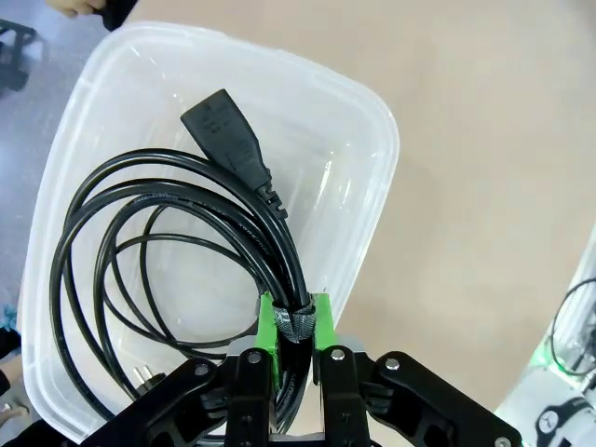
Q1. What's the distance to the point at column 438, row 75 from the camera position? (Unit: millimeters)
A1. Approximately 289 millimeters.

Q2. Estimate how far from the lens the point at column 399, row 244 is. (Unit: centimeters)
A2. I'd estimate 30.8 centimeters.

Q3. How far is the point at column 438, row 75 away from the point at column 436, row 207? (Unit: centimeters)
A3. About 13.1 centimeters apart.

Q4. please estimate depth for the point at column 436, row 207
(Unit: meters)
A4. Its depth is about 0.304 meters.

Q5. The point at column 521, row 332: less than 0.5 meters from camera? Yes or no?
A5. Yes.

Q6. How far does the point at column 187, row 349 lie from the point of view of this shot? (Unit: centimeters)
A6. Looks like 28.8 centimeters.

